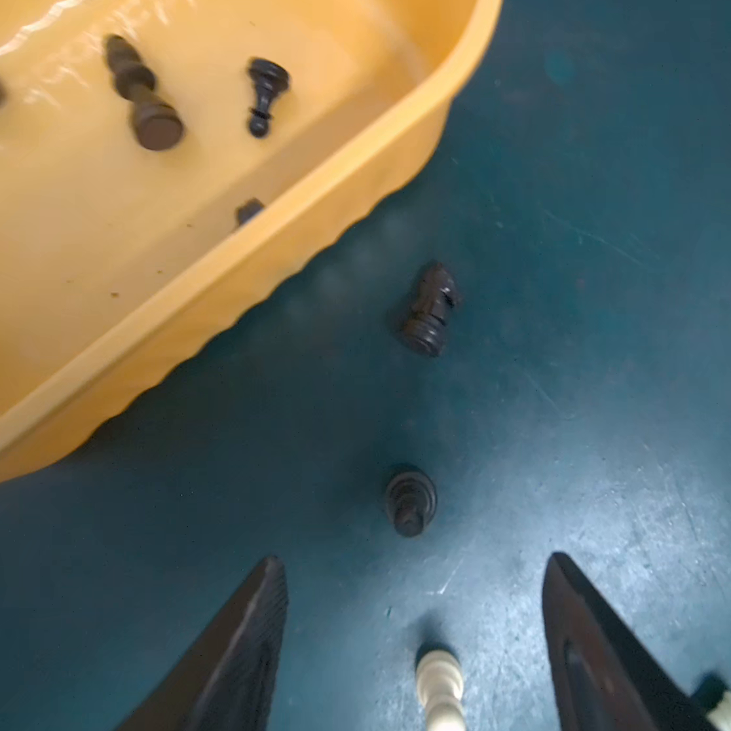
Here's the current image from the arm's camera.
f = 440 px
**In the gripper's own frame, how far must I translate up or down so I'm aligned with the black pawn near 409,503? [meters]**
You'd move 0.023 meters down.

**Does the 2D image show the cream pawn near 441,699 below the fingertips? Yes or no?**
Yes.

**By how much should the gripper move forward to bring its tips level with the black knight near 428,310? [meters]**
Around 0.078 meters to go.

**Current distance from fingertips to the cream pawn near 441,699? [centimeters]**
Roughly 6.4 centimeters.

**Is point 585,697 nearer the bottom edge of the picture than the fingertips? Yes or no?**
Yes.

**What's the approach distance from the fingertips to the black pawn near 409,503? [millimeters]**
46 millimeters in the pointing direction.

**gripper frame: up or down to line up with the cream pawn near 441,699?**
Move the gripper down.

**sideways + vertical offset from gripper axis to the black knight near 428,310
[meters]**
You'd move 0.006 meters right and 0.028 meters up.

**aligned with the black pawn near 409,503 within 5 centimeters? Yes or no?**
Yes.

